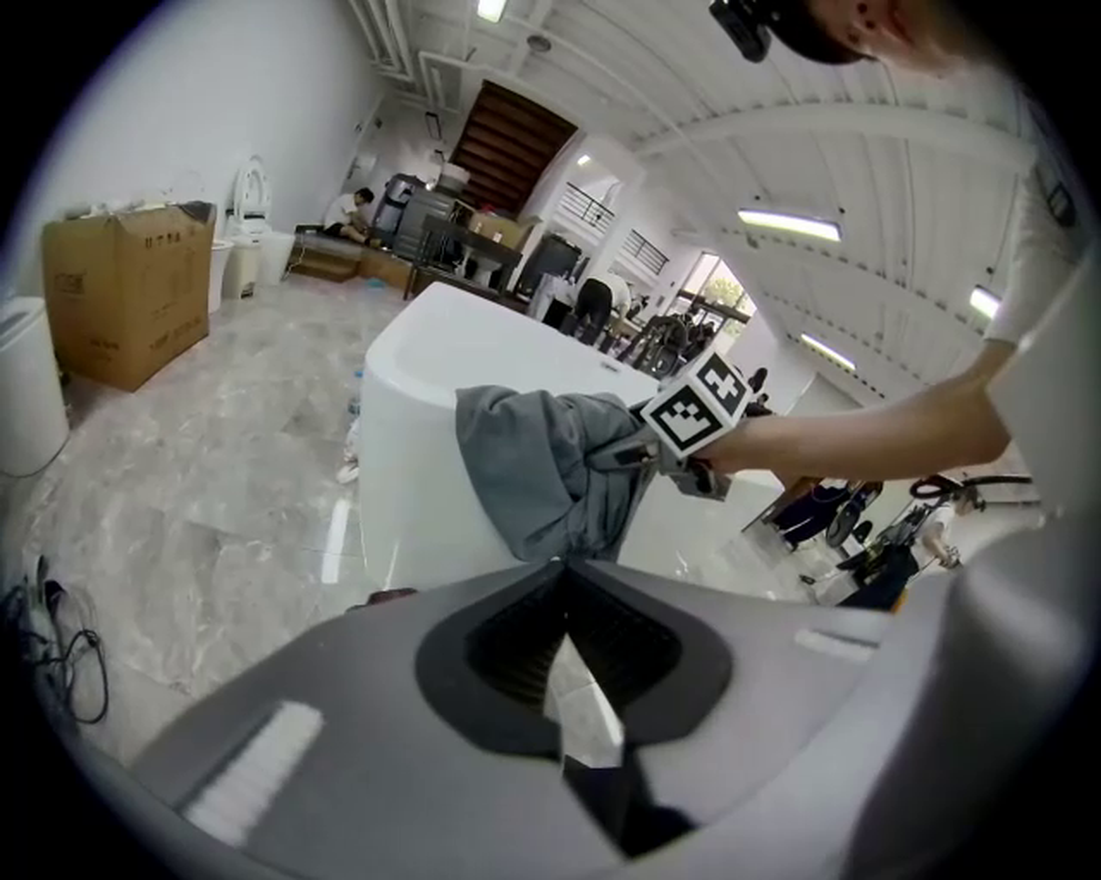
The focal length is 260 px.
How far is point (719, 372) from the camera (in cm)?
22.1
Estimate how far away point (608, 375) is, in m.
1.01
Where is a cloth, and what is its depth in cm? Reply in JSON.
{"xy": [525, 447], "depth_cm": 28.6}
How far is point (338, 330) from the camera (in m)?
1.22
